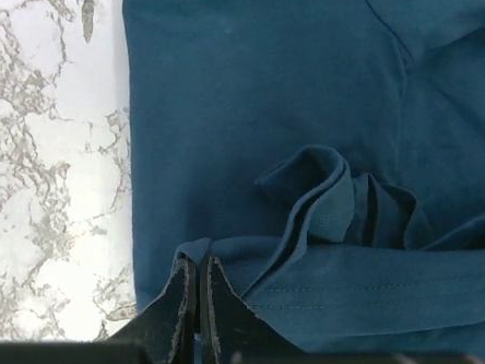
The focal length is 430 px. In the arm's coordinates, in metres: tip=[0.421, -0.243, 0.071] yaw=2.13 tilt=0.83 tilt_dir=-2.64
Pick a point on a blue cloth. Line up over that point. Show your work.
Blue cloth: pixel (340, 106)
Spot straight below the gripper: (194, 250)
Gap right in the picture ≈ 0.066 m
Gap up in the picture ≈ 0.064 m
Picture right, in the arm's axes = (cos(yaw), sin(yaw)) = (cos(2.13), sin(2.13)) = (-0.531, 0.848)
Picture up, in the arm's axes = (-sin(yaw), cos(yaw)) = (-0.848, -0.531)
Move = gap right × picture right + gap up × picture up = 0.066 × (-0.531, 0.848) + 0.064 × (-0.848, -0.531) = (-0.089, 0.022) m
Target = tip + move = (0.421, -0.243) + (-0.089, 0.022) = (0.332, -0.221) m
Length of the move = √((-0.089)² + 0.022²) = 0.092 m
Lined up before moving (within 0.02 m)? 0.092 ≥ 0.02, so no
